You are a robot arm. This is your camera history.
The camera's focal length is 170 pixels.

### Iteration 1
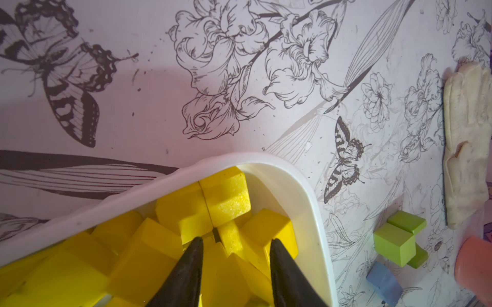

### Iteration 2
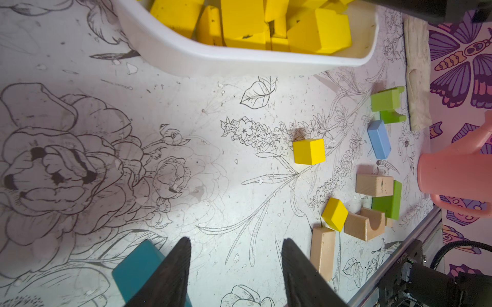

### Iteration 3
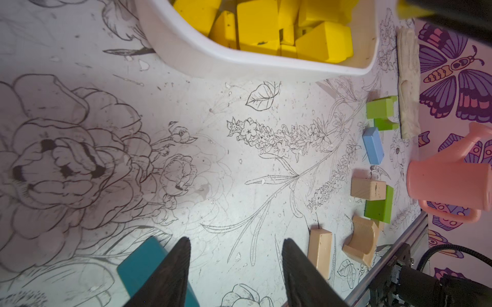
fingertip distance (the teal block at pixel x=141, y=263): 8 centimeters.
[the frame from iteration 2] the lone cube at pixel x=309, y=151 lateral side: Right.
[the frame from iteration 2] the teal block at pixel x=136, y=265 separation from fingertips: 8 centimeters.
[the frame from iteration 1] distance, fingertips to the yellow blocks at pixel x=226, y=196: 3 centimeters.
